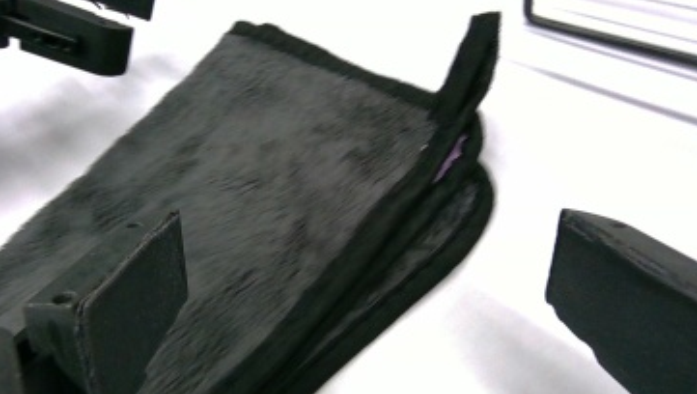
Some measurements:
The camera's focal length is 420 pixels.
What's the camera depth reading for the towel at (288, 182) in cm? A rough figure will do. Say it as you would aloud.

seventeen centimetres

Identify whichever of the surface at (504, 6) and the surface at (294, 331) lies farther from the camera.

the surface at (504, 6)

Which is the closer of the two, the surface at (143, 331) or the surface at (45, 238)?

the surface at (143, 331)

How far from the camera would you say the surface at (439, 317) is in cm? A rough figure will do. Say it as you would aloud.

fourteen centimetres

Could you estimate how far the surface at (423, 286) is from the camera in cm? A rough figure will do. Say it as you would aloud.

fifteen centimetres

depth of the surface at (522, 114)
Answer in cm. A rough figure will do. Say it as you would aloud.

eighteen centimetres

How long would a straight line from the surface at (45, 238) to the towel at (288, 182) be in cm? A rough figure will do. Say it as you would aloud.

twelve centimetres

